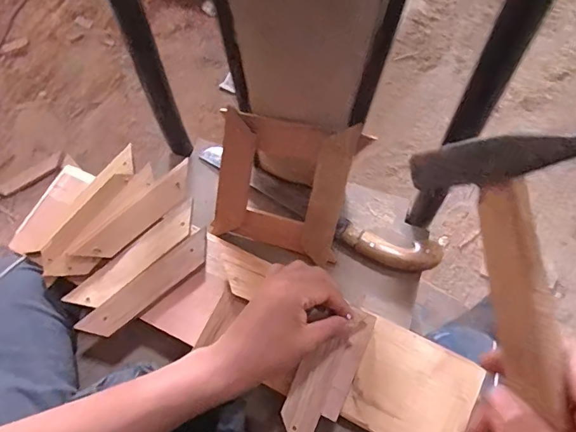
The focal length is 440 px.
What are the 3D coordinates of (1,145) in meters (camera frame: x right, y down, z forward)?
(-0.742, -0.183, 1.137)

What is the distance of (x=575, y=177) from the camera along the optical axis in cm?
104.0

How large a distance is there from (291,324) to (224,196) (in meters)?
0.199

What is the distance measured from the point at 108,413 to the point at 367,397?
0.839 feet

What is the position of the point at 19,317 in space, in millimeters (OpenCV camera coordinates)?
(-275, 104, 451)

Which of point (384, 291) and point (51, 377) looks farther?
point (384, 291)

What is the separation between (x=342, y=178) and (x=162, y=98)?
231 millimetres

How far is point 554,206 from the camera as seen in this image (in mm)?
1021

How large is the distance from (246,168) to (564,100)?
971 mm

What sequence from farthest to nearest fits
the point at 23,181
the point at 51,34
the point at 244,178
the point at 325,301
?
the point at 51,34
the point at 23,181
the point at 244,178
the point at 325,301

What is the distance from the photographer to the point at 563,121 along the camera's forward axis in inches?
42.28

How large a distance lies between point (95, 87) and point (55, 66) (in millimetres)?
136

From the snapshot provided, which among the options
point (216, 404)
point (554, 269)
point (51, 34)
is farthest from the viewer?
point (51, 34)

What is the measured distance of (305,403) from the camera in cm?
42.6

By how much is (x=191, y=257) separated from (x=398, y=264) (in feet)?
0.784

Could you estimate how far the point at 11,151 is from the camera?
1.124 metres

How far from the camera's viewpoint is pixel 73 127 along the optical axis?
114.3 cm

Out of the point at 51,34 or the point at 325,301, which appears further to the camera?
the point at 51,34

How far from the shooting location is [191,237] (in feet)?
1.639

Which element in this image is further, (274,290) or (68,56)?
(68,56)

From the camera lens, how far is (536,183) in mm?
1027

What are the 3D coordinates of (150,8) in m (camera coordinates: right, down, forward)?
(-0.382, -0.573, 1.214)

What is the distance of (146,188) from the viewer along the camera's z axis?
1.702ft
